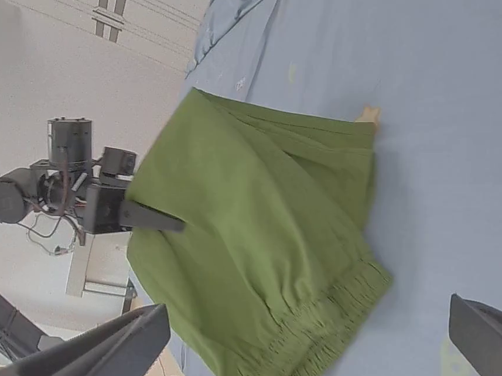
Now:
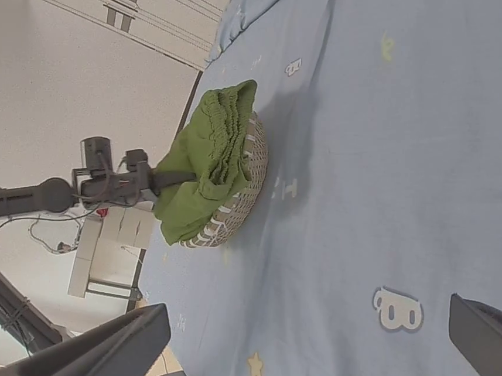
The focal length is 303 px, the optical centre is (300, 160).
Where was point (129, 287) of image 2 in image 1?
[125, 286]
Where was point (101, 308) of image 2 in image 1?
[98, 308]
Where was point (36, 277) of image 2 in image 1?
[33, 280]
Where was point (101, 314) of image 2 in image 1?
[97, 314]
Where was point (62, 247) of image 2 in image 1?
[58, 249]
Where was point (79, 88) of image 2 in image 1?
[71, 96]
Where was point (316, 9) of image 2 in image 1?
[259, 34]
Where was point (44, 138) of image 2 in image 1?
[39, 144]
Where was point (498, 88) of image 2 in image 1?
[339, 104]
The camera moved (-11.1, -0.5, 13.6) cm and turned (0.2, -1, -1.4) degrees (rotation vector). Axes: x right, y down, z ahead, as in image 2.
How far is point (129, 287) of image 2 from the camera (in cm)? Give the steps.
Same point in image 1: (125, 286)
Lens distortion: too large to triangulate
Depth: about 301.2 cm
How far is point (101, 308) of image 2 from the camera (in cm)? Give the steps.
Same point in image 1: (98, 308)
Lens distortion: too large to triangulate
Depth: about 279.6 cm
